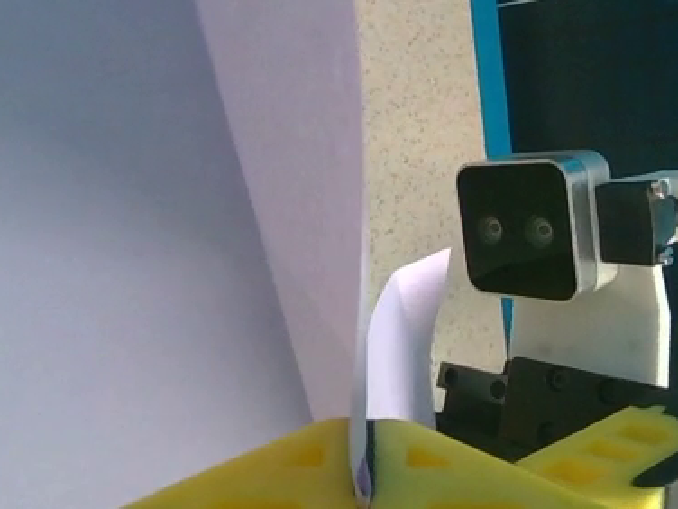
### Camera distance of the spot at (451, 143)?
56.3 centimeters

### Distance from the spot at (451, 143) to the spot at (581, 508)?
51.2 centimeters

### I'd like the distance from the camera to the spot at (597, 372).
19.5 centimeters

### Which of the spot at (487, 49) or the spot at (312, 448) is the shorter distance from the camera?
The spot at (312, 448)

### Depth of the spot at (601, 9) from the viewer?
61.6 centimeters

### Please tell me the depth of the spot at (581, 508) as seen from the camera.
6.8 centimeters

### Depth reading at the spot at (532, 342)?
21.3 centimeters

